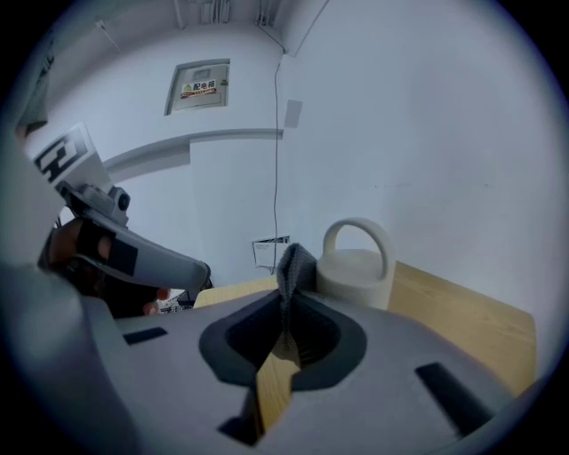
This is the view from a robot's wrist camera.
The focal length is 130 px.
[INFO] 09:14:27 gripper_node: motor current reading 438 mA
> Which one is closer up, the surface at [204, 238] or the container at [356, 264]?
the container at [356, 264]
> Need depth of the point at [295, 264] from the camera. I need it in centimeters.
9.9 centimeters
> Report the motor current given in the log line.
The logged motor current is 438 mA.
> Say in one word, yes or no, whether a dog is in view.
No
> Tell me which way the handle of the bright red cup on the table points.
The cup on the table is off-white, not bright red, and its handle loops up over the top.
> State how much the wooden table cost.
Can't tell from a photo.
